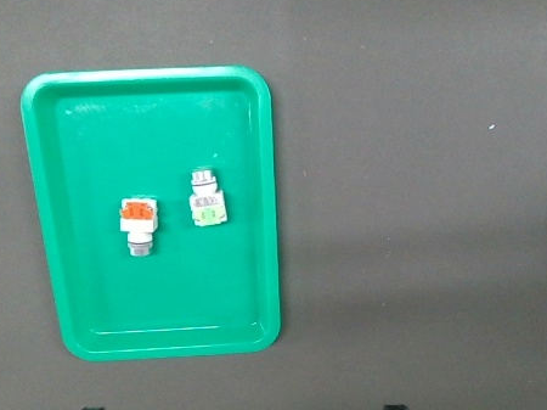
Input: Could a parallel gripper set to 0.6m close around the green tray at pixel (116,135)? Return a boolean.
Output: true
